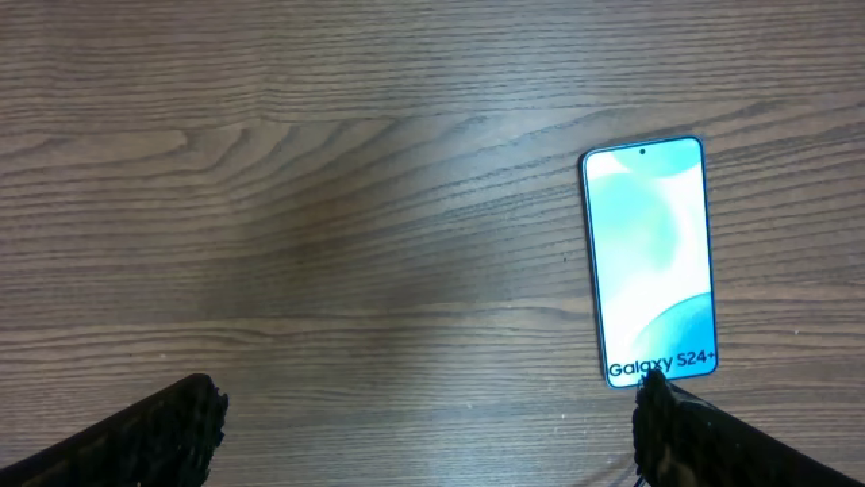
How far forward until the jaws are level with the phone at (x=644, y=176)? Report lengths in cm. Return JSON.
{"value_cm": 19.2}
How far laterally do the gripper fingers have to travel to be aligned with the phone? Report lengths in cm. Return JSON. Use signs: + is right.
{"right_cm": 13.1}
